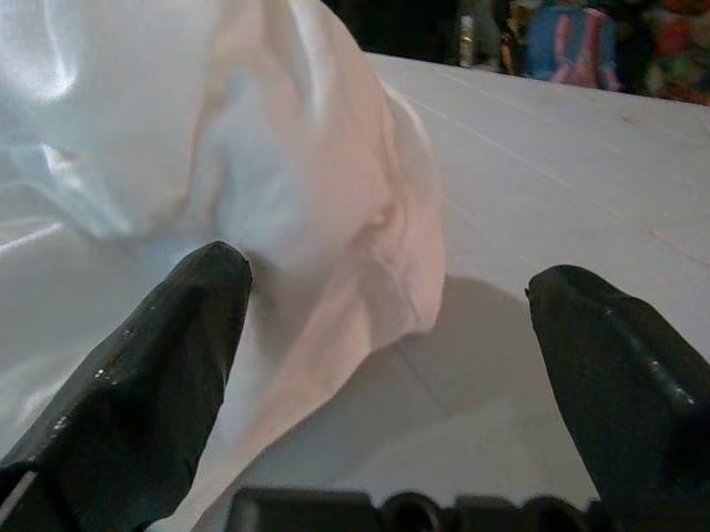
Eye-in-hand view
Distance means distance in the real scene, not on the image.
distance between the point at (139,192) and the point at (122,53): 27 mm.
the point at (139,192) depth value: 96 mm.
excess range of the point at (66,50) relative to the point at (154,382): 27 mm.
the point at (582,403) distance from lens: 79 mm.
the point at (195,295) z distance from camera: 73 mm.
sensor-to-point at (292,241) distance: 95 mm.
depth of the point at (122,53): 89 mm.
